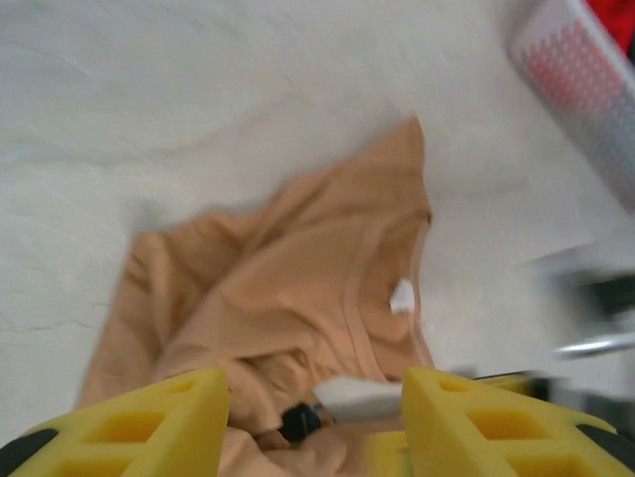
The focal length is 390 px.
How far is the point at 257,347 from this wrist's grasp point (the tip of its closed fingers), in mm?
184

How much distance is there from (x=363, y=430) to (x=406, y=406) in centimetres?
25.4

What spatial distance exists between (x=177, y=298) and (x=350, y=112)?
0.733ft

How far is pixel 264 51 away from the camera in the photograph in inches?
13.36

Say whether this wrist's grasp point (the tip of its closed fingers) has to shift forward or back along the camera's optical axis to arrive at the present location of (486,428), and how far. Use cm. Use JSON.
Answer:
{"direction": "back", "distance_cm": 2.1}

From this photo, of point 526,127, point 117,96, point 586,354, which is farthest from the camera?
point 526,127

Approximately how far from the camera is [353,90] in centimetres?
36.5

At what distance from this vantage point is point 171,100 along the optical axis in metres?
0.31

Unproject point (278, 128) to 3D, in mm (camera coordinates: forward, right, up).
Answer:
(336, -29, 96)

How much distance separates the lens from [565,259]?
1.425 feet

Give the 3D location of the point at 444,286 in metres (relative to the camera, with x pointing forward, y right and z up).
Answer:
(0.377, 0.128, -0.045)

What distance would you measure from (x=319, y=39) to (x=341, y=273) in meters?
0.22

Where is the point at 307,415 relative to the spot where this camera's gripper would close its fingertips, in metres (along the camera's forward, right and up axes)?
(0.218, -0.005, -0.106)

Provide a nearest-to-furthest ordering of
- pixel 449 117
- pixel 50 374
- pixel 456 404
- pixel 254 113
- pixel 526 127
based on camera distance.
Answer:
pixel 456 404
pixel 50 374
pixel 254 113
pixel 449 117
pixel 526 127

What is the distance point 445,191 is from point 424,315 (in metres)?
0.12

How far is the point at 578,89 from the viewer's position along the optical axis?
399 millimetres

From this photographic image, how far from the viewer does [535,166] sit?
1.422 ft

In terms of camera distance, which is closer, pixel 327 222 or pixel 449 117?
pixel 327 222

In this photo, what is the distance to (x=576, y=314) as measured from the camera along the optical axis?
0.454ft

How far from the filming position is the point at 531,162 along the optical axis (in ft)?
1.42

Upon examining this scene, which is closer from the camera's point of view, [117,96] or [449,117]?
[117,96]

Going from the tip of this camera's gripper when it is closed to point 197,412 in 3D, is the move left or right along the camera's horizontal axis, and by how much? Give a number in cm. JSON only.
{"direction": "left", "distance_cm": 2.2}

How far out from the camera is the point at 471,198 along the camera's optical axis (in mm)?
399

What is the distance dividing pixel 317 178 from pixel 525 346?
0.28m

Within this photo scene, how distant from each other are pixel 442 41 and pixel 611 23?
0.18 m

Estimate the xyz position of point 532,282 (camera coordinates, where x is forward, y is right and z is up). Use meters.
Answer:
(0.415, 0.237, -0.046)

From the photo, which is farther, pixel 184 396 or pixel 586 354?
pixel 586 354
